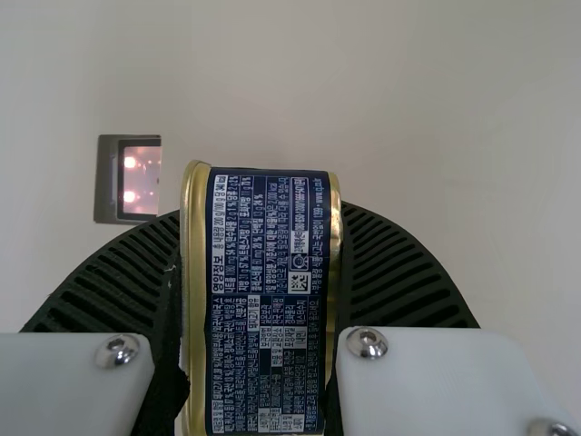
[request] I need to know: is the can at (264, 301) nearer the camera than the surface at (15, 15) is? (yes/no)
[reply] Yes.
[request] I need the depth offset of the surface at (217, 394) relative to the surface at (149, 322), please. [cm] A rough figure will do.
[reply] 3 cm.
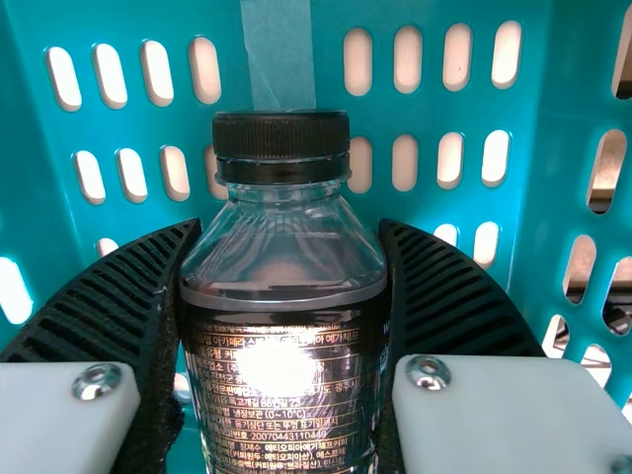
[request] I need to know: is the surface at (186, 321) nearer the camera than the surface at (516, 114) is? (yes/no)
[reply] Yes.
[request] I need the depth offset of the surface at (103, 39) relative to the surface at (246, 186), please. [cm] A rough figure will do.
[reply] 3 cm.
